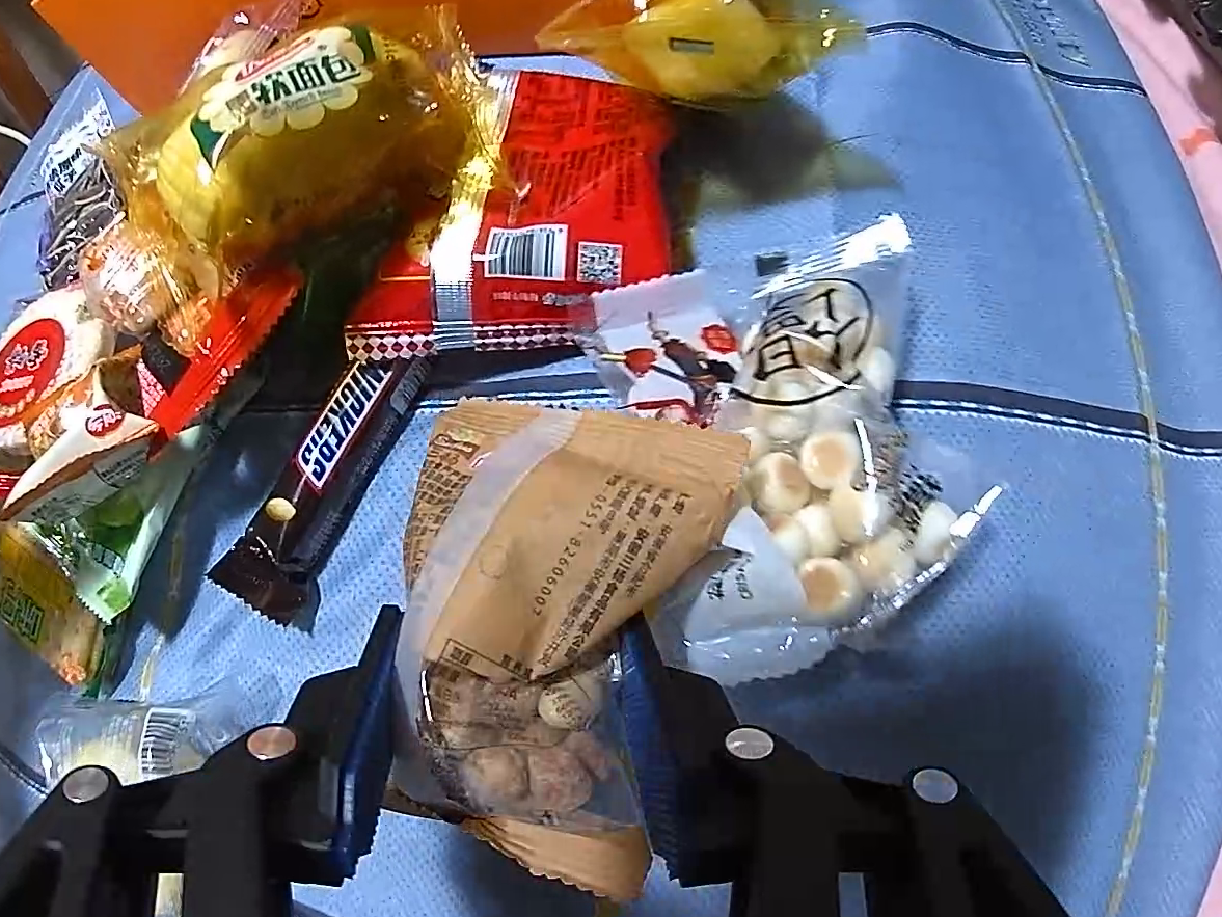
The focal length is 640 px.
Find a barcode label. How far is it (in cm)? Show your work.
Position in the image: (518, 251)
Endpoints: (486, 251), (566, 253)
Size in pixels = √((566 - 486)² + (253 - 251)²) = 80 px
Physical size ≈ 2.0 cm
Depth = focal length · physical size / size in pixels = 640 · 2.0 / 80 = 16.0 cm
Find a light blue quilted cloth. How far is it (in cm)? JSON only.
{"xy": [1020, 697], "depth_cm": 11.2}
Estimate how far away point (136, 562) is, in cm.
16.7
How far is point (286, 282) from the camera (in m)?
0.148
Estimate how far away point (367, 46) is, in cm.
12.2
